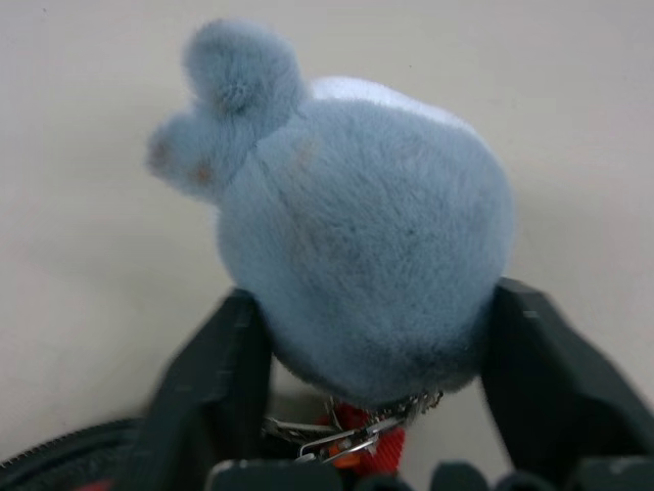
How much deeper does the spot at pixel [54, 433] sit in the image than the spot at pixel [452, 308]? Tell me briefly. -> 4.4 centimeters, approximately.
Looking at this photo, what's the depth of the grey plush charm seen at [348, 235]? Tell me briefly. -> That's 7.2 centimeters.
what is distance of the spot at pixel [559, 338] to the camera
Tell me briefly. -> The depth is 6.9 centimeters.
